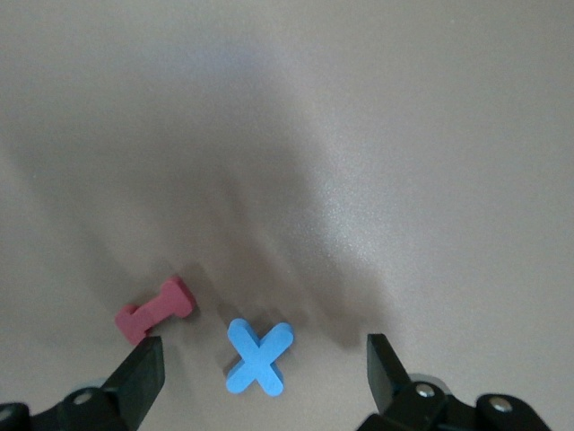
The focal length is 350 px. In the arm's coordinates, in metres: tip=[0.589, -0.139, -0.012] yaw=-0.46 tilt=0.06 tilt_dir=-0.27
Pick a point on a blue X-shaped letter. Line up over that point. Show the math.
Blue X-shaped letter: pixel (260, 357)
Spot straight below the gripper: (265, 343)
Gap right in the image ≈ -0.002 m
Gap up in the image ≈ 0.000 m
Image right, in the arm's axes = (cos(yaw), sin(yaw)) = (cos(-0.46), sin(-0.46)) = (0.896, -0.444)
Image up, in the arm's axes = (-sin(yaw), cos(yaw)) = (0.444, 0.896)
Move = gap right × image right + gap up × image up = -0.002 × (0.896, -0.444) + 0.000 × (0.444, 0.896) = (-0.002, 0.001) m
Target = tip + move = (0.589, -0.139) + (-0.002, 0.001) = (0.587, -0.138) m
Length of the move = √((-0.002)² + 0.001²) = 0.002 m
Lined up before moving (within 0.02 m)? 0.002 < 0.02, so yes
